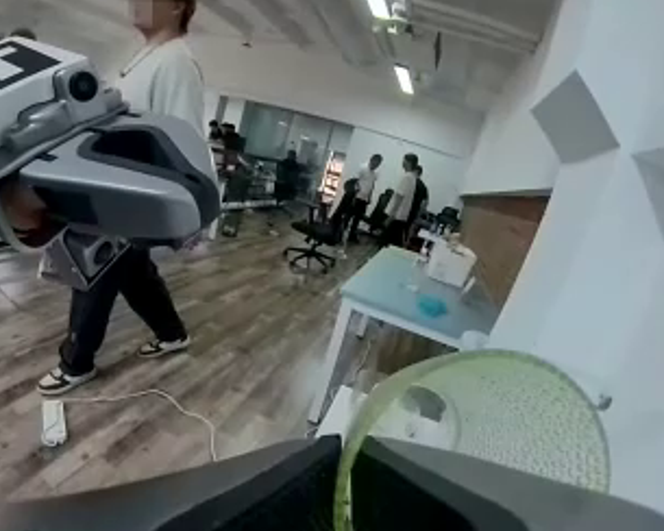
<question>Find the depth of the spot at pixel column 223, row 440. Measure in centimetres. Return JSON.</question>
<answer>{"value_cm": 133.4}</answer>
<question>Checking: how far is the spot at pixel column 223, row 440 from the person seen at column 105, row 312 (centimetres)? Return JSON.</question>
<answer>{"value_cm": 78.9}</answer>
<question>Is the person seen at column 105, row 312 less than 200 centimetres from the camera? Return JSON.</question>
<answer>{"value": true}</answer>
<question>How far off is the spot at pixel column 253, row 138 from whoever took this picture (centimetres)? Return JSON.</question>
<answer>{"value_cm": 546.4}</answer>
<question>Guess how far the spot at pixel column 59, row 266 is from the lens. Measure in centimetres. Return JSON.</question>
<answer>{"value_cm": 18.7}</answer>
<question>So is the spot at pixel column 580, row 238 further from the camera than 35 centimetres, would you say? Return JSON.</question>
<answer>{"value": true}</answer>
